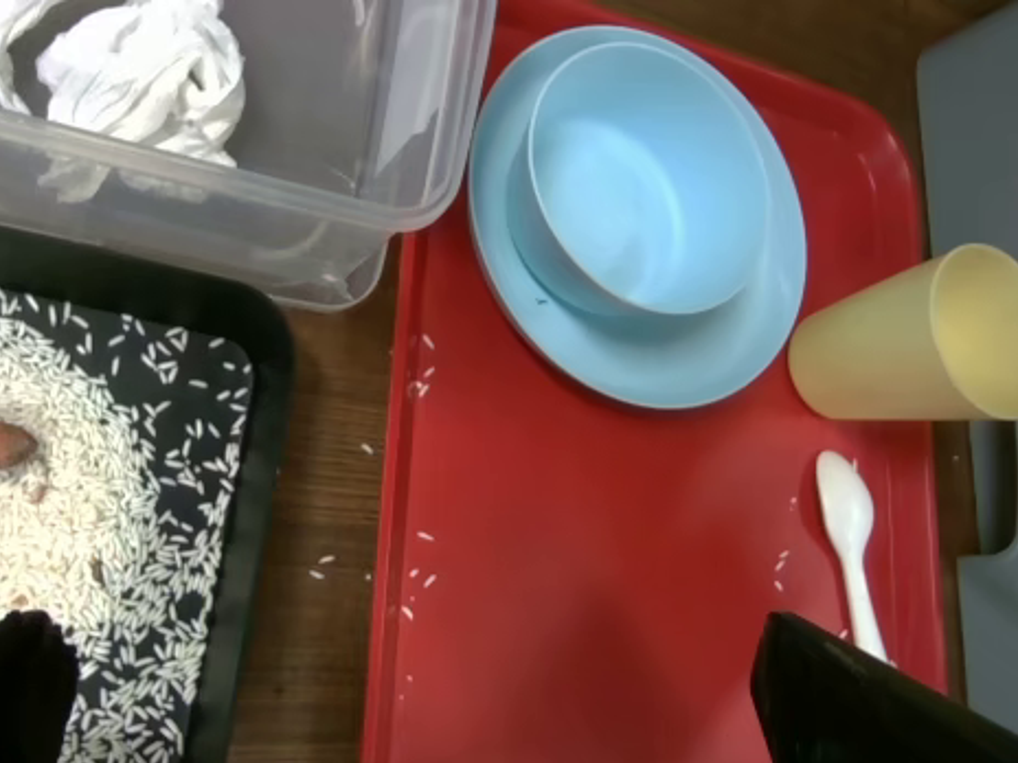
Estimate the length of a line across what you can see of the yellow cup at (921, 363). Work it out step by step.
True size ~ 6.8 cm
Edge pixels: (921, 266), (921, 419)
Size in pixels = 419 - 266 = 153 px
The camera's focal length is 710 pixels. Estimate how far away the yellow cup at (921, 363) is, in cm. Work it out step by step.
Distance from the camera = focal length * true size / size in pixels = 710 * 6.8 / 153 = 31.6 cm
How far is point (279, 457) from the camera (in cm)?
25.0
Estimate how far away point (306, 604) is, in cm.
27.4
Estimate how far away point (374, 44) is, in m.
0.315
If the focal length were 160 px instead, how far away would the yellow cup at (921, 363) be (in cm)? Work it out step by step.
Distance from the camera = focal length * true size / size in pixels = 160 * 6.8 / 153 = 7.1 cm
